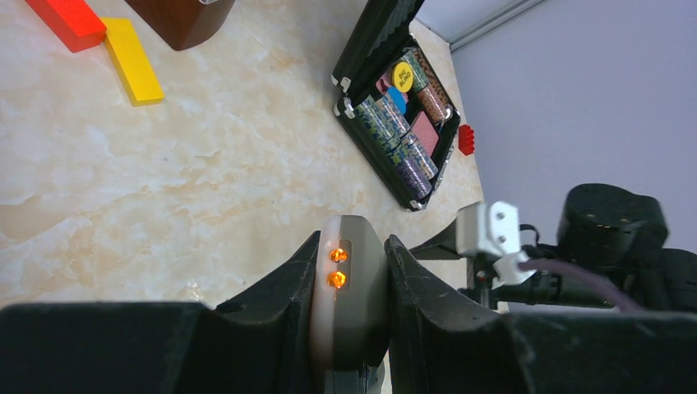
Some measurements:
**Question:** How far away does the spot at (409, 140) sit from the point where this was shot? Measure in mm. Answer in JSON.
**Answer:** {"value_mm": 551}

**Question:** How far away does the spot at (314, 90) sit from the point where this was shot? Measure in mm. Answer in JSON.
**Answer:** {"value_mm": 488}

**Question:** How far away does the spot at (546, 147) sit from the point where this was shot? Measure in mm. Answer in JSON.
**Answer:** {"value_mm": 790}

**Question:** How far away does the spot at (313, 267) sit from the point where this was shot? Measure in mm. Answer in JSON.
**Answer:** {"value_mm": 106}

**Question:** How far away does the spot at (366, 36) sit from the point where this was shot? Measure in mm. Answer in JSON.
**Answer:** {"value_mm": 405}

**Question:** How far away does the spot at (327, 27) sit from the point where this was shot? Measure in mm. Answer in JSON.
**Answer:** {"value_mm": 546}

